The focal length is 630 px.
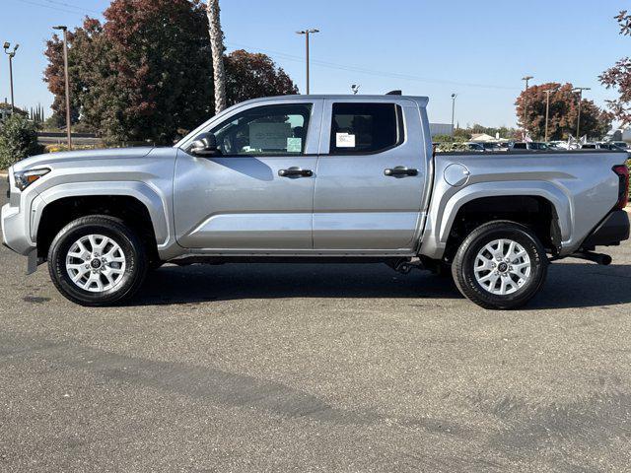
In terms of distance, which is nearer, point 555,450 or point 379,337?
point 555,450

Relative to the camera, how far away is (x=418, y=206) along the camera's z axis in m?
5.84

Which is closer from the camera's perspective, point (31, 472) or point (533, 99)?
point (31, 472)

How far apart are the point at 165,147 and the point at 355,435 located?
360cm

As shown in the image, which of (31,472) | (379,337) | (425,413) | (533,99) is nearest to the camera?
(31,472)

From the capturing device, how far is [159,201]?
5.75 meters

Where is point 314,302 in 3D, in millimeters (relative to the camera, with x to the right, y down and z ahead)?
(-15, 646, 6188)

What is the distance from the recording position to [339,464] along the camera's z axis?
309cm

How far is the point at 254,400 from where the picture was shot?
3.84 metres

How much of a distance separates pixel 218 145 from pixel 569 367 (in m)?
3.54

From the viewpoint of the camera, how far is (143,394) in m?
3.91

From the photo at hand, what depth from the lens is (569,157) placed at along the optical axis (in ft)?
19.2

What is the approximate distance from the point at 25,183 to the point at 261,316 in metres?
2.53

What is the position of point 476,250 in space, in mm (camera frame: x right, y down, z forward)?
(1502, 133, 5848)

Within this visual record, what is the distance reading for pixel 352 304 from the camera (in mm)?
6117

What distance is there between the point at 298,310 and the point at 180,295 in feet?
4.56

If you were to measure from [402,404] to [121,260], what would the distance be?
10.6ft

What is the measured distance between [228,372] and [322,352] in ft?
2.57

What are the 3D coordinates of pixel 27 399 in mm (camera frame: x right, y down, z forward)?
(-1750, 990, 3809)

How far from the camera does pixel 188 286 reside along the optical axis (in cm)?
694

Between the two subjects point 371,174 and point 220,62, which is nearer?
point 371,174

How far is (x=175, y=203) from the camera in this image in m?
5.76

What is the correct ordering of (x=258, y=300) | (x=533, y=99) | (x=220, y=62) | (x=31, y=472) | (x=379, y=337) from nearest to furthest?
(x=31, y=472)
(x=379, y=337)
(x=258, y=300)
(x=220, y=62)
(x=533, y=99)
